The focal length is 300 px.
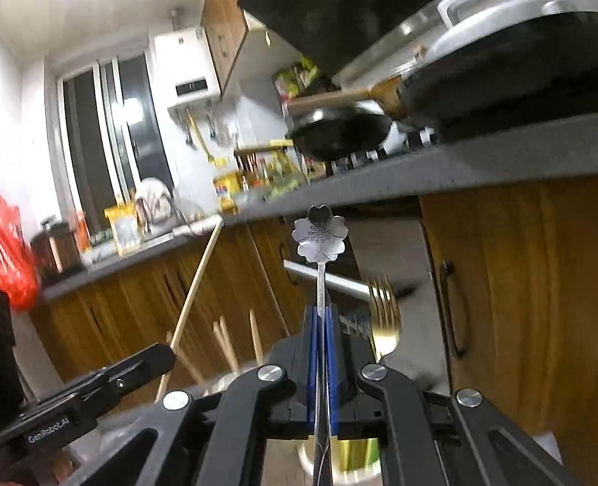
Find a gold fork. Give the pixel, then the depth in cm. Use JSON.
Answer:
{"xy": [384, 322], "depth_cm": 21.9}

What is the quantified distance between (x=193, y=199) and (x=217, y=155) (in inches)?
12.19

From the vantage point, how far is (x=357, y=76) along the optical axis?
1.086 m

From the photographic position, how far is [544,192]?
0.638 feet

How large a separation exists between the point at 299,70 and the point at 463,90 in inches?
52.60

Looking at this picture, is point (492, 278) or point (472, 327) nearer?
point (492, 278)

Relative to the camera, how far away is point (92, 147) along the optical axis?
63.27 inches

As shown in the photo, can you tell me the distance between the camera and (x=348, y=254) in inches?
22.80

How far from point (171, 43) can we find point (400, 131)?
153.4 cm

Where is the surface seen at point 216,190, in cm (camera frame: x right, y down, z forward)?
(-47.2, -29.8, 166.1)

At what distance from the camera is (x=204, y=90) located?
1.592m

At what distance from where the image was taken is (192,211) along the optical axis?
1.663m

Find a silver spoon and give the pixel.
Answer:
(321,264)

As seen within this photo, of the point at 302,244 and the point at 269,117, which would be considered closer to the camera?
the point at 302,244

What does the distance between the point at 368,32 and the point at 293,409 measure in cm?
112.7

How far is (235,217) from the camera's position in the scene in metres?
1.268

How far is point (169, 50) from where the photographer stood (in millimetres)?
1476

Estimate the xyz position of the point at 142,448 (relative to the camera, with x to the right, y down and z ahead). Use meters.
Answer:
(-0.039, 0.049, 0.052)

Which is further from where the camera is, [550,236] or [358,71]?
[358,71]
